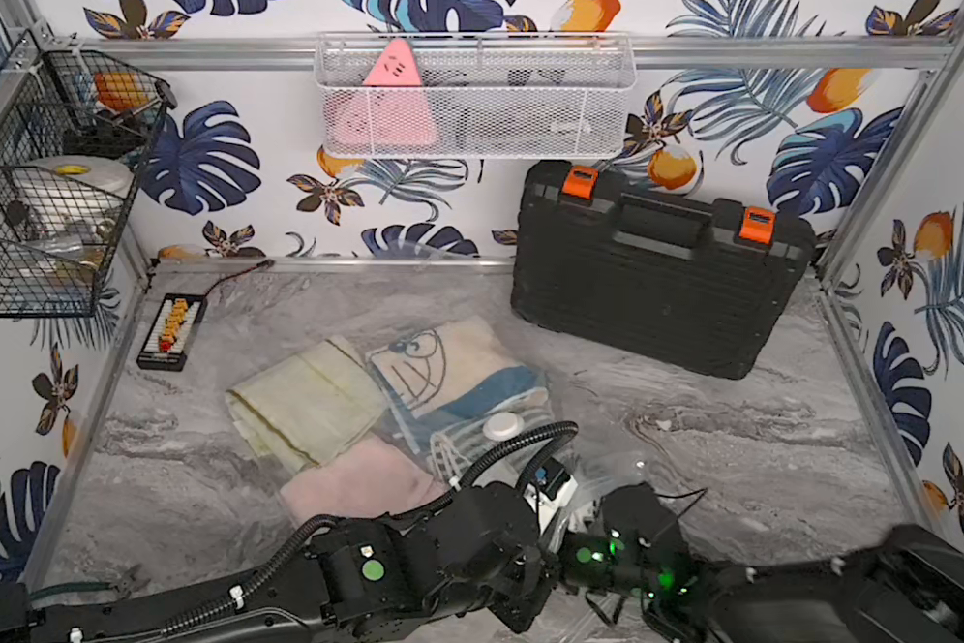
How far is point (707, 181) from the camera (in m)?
1.141
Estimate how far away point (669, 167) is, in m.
1.112
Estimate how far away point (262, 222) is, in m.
1.225
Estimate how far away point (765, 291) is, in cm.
92.0
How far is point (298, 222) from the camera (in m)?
1.226
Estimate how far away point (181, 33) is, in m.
0.950
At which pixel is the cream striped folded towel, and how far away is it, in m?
(319, 399), 1.029 m
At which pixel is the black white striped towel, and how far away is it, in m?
(452, 451), 0.953 m
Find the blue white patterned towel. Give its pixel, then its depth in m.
(460, 392), 1.035 m
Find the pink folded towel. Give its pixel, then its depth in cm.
(350, 485), 92.1 cm
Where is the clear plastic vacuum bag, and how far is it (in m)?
(398, 416), 1.019 m
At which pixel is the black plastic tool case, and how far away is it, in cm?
(654, 279), 93.9 cm
